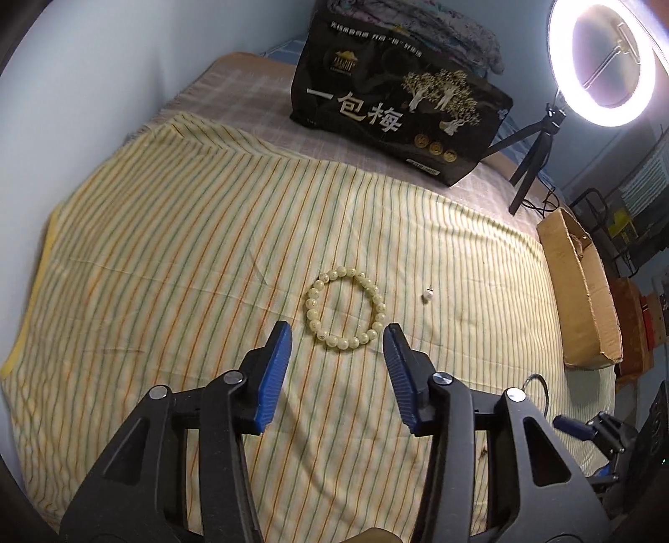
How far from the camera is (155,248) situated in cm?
15.6

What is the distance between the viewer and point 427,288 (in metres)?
0.215

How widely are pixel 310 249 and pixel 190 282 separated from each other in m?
0.092

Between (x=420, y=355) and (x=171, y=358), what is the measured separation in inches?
5.61

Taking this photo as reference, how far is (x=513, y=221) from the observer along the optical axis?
33.2cm

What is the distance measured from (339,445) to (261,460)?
5.1cm

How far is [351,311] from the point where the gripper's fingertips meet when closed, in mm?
53

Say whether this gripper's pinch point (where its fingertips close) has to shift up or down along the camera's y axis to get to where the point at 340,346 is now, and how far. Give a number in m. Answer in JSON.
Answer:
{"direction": "down", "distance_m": 0.020}

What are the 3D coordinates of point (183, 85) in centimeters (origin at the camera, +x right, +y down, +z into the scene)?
(-21.8, -25.8, 25.8)

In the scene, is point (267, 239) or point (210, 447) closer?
point (210, 447)

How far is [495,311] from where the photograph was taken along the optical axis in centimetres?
22.7

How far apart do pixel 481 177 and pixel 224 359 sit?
0.428 m

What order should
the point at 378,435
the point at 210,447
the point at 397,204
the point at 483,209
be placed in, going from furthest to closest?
the point at 483,209
the point at 397,204
the point at 378,435
the point at 210,447

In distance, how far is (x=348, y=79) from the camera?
0.226m

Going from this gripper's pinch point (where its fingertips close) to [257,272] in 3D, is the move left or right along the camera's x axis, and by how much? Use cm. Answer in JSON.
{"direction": "left", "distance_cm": 5.4}

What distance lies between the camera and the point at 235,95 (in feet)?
0.909

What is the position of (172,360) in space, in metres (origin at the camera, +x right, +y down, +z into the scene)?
(-0.102, 0.061, 0.129)

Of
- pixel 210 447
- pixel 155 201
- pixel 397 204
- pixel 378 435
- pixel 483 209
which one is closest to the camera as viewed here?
pixel 210 447

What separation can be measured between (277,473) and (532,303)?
0.328 metres

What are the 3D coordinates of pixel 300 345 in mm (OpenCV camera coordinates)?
(-22, 53, 161)

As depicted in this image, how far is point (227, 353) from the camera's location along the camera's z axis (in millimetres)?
144

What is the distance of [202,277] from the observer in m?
0.159

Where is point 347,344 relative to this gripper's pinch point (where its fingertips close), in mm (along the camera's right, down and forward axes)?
(9, 20, 38)

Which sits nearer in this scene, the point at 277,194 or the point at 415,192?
the point at 277,194

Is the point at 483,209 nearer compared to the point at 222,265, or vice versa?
the point at 222,265

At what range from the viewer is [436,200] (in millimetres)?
274

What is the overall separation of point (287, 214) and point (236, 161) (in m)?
0.076
